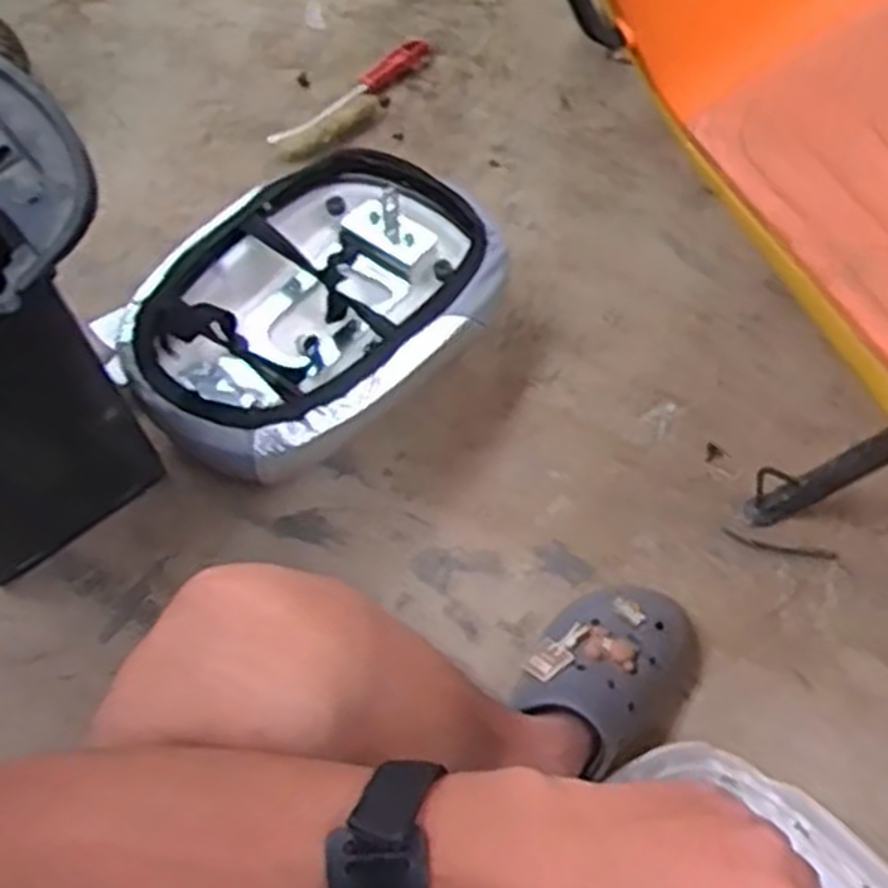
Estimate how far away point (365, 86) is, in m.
1.156
